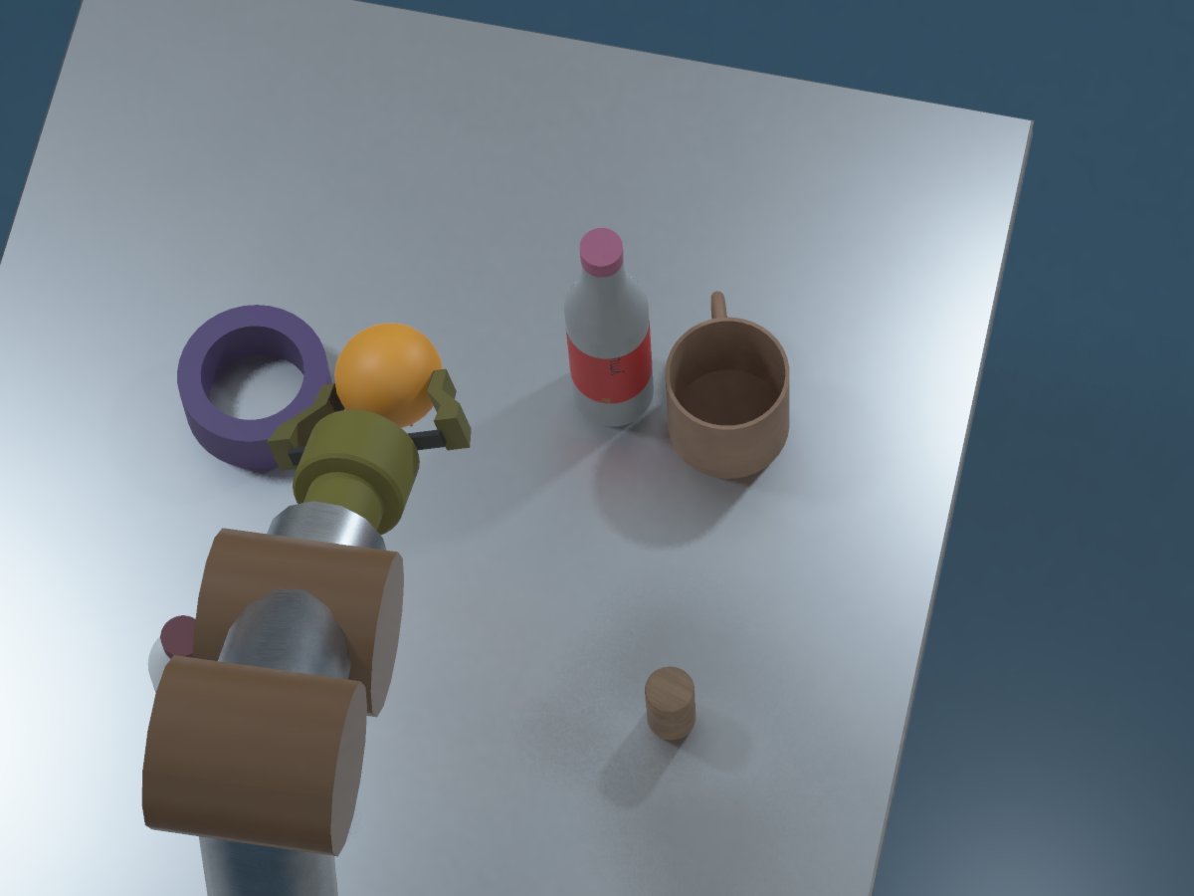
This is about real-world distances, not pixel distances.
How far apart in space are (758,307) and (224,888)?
0.775 metres

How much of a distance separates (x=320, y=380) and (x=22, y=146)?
1.117 metres

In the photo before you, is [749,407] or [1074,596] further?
[1074,596]

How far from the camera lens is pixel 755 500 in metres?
3.218

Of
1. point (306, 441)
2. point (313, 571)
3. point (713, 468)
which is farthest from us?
point (713, 468)

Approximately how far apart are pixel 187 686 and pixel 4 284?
785 mm

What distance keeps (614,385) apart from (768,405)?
130mm

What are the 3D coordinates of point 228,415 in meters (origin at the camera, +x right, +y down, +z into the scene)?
(-0.268, -0.024, 3.210)

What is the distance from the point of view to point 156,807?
2.603 metres

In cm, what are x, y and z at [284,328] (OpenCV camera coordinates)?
(-22.9, -8.8, 323.8)

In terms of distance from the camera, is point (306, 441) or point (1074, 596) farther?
point (1074, 596)

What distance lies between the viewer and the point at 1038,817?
392.8cm

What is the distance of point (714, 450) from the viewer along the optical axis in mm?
3184

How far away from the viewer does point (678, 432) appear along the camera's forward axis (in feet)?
10.492

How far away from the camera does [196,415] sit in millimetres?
3211

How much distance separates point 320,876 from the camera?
2.709 metres

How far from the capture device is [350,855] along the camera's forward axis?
3.117m

